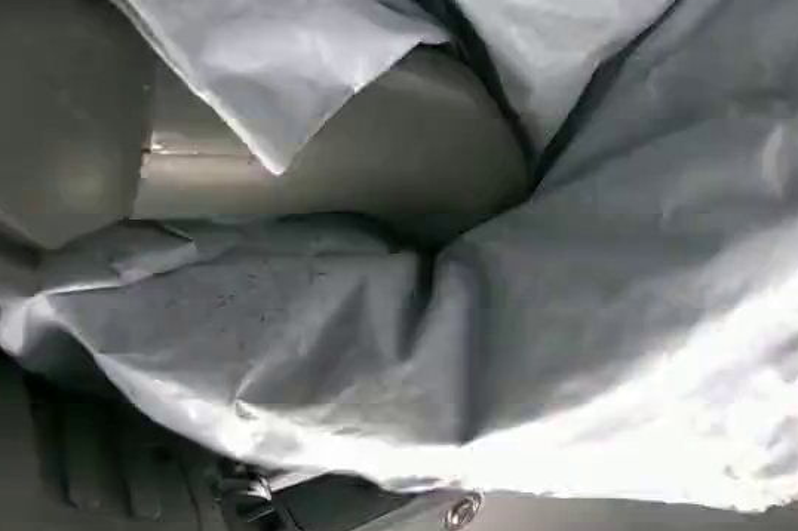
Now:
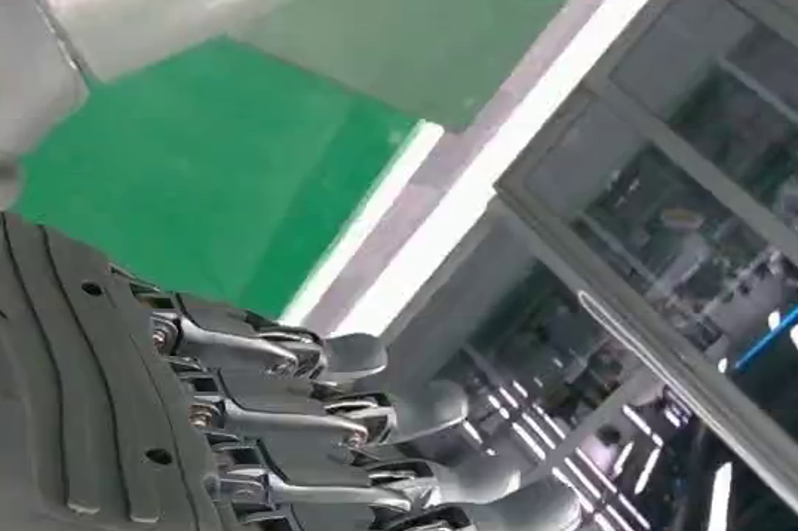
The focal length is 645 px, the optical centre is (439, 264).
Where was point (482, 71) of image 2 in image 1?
out of view
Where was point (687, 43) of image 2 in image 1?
out of view
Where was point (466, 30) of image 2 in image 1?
out of view
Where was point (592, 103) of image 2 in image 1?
out of view
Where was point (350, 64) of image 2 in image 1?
out of view
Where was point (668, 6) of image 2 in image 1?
out of view
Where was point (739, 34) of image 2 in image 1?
out of view
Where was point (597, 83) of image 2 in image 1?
out of view
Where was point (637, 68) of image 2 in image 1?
out of view
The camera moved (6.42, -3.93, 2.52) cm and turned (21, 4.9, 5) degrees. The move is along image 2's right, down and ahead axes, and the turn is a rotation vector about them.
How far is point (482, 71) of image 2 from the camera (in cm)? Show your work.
In image 1: out of view, so can't triangulate
Estimated depth ~ 61.8 cm
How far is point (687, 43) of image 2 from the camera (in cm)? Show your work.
In image 1: out of view, so can't triangulate
Estimated depth ~ 239.9 cm
